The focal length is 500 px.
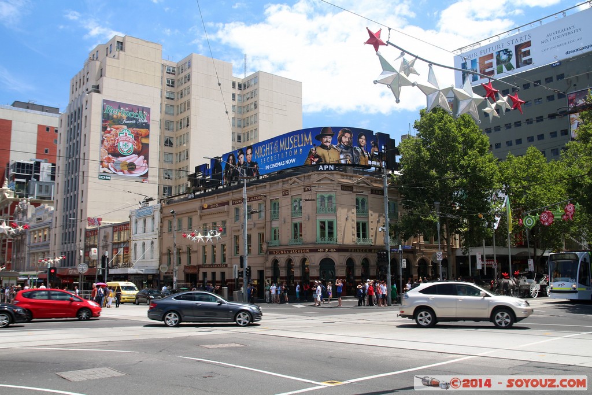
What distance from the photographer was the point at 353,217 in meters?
43.9

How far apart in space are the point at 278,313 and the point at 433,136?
23676 millimetres

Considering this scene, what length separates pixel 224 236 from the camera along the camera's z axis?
51.2 meters

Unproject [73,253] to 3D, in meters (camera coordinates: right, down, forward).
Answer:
(-34.99, 8.83, 78.19)

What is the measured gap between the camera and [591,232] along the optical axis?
147ft

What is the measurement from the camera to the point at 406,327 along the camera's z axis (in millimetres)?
18016

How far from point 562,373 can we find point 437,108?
37759mm

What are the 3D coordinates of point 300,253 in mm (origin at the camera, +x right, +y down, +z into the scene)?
(374, 4788, 42844)

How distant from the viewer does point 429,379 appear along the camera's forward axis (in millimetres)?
8469

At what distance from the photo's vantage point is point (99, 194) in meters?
76.0

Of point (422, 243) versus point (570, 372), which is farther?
point (422, 243)

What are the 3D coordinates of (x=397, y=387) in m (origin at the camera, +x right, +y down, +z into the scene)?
(1.67, 3.12, 8.16)

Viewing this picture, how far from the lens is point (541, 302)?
104 ft

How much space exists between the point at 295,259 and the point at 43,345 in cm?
3033

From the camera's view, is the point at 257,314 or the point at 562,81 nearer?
the point at 257,314

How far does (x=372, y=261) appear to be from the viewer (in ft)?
147

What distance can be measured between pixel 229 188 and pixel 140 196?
32474mm

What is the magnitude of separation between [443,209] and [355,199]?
25.1ft

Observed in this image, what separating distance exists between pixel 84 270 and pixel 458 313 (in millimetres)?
31089

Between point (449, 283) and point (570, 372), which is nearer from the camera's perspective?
point (570, 372)

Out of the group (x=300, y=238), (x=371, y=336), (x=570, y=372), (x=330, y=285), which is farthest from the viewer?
(x=300, y=238)

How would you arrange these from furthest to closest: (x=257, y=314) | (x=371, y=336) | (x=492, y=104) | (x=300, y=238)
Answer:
(x=300, y=238) → (x=257, y=314) → (x=371, y=336) → (x=492, y=104)

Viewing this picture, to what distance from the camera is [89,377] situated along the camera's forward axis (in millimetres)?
9203
